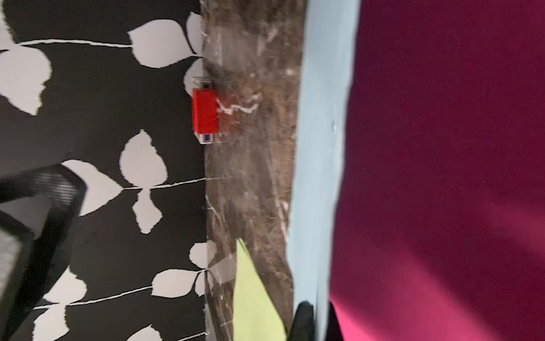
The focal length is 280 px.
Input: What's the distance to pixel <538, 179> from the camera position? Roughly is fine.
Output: 6 centimetres
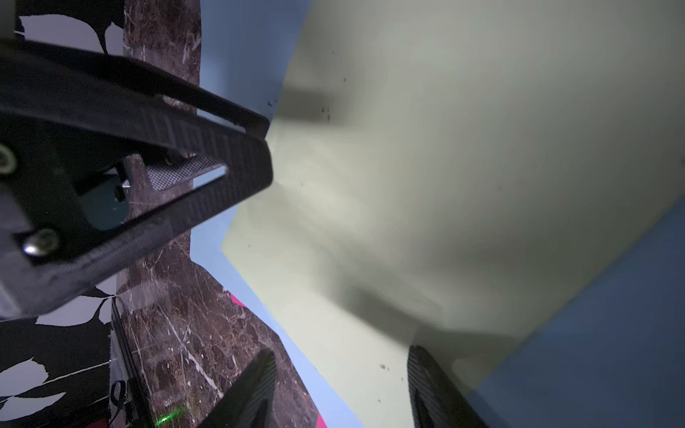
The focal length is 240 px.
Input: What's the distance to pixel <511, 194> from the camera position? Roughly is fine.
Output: 7 centimetres
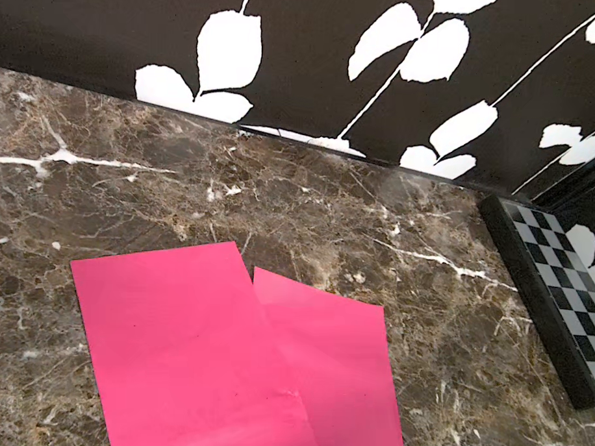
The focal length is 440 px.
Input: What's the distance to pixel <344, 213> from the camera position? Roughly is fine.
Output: 52 centimetres
